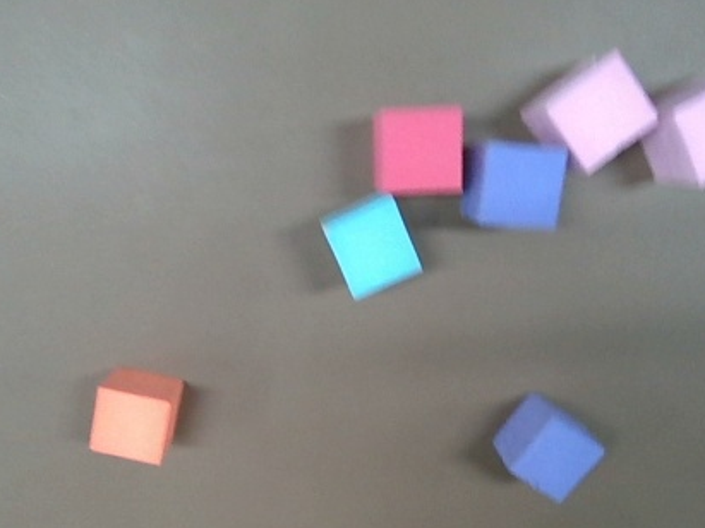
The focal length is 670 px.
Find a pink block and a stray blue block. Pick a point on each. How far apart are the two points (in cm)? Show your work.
Pink block: at (597, 110), depth: about 48.3 cm
Stray blue block: at (544, 444), depth: about 56.2 cm
Offset across the image: about 25.6 cm
Depth offset = 56.2 - 48.3 = 7.9 cm
Distance = sqrt(offset across the image^2 + depth offset^2) = sqrt(25.6^2 + 7.9^2) = 26.8 cm
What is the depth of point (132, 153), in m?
0.555
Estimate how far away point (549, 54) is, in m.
0.527
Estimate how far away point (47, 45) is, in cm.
53.2
